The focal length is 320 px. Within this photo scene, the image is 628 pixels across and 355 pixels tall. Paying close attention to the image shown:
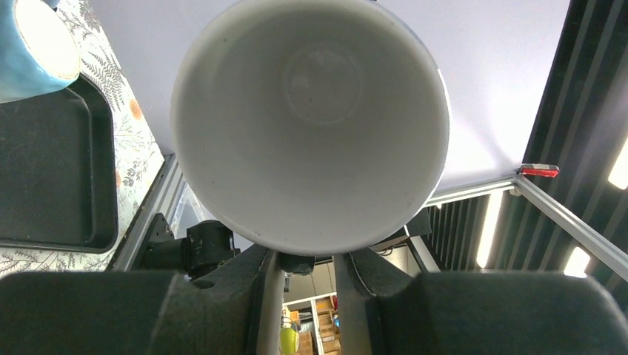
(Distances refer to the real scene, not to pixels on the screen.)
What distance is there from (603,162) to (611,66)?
0.592 metres

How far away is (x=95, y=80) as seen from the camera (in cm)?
49.2

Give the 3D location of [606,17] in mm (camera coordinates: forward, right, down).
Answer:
(1895, 1740, -981)

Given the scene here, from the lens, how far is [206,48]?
0.078 metres

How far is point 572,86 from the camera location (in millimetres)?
2130

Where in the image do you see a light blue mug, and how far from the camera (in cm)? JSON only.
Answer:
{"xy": [29, 44], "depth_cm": 25.6}

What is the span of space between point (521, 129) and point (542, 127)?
196.4 centimetres

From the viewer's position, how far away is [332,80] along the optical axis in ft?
0.382

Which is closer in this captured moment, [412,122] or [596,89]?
[412,122]

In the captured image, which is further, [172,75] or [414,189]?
[172,75]

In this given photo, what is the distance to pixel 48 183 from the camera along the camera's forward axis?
359 mm

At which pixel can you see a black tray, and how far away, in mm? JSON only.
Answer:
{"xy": [52, 170], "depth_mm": 370}

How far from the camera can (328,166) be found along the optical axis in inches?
4.54

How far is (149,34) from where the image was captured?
60.5 centimetres

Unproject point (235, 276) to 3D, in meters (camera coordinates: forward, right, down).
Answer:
(0.078, -0.020, 0.024)

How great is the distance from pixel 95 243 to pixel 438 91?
18.12 inches

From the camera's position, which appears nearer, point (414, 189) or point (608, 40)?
point (414, 189)

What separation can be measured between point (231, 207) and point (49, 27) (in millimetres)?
321

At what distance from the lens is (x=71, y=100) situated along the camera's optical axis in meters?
0.425
